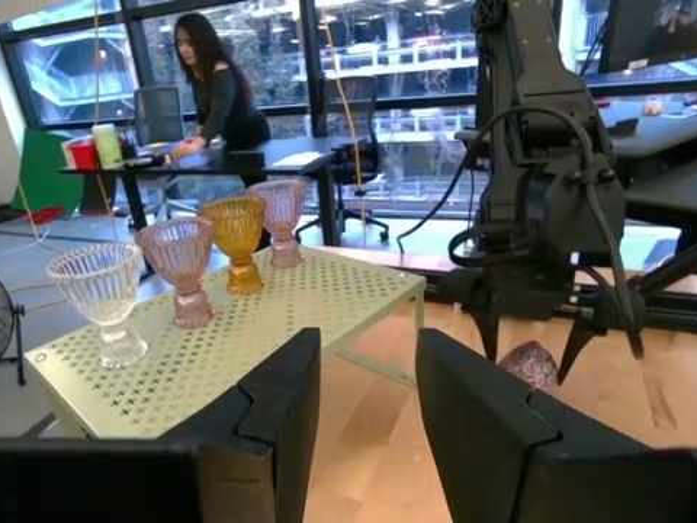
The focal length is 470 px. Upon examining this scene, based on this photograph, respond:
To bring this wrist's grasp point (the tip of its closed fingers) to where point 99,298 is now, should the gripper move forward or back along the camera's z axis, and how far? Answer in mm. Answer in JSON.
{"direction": "forward", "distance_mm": 230}

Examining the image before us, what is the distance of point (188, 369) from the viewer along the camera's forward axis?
368mm

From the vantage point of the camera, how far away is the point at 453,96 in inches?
128.23

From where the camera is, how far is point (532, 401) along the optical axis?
0.071 m

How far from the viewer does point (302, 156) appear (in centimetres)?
220.8

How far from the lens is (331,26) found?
130.81 inches

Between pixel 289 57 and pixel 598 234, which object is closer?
pixel 598 234

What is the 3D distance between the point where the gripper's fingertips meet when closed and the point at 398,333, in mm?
550

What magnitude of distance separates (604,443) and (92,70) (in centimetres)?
493.9

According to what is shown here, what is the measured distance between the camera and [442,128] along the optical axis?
3352mm

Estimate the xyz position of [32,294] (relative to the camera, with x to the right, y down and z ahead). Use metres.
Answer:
(-1.996, 0.206, 2.842)

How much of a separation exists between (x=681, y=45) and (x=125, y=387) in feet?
4.229

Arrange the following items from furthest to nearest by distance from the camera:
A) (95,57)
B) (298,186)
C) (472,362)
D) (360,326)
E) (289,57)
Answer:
1. (95,57)
2. (289,57)
3. (298,186)
4. (360,326)
5. (472,362)

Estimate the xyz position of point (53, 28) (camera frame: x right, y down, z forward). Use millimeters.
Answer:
(-2641, -2083, 4040)

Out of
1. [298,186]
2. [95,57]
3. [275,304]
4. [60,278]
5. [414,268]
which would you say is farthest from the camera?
[95,57]

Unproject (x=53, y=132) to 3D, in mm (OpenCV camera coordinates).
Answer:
(-2880, -1253, 4407)

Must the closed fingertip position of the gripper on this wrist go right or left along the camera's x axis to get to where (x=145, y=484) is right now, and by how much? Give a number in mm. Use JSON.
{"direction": "left", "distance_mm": 20}

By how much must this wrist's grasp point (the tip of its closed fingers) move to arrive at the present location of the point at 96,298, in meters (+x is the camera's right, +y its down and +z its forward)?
(-0.192, 0.007, 0.229)

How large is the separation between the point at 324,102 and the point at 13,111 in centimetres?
328.6

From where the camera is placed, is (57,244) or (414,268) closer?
(414,268)

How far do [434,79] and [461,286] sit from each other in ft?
10.072

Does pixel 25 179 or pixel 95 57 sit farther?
pixel 25 179

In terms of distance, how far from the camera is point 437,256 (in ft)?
2.817

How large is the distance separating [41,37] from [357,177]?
3.566m

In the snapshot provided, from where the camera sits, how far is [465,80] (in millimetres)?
3201

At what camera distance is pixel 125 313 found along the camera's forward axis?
1.181 feet

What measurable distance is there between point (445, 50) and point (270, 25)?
1275mm
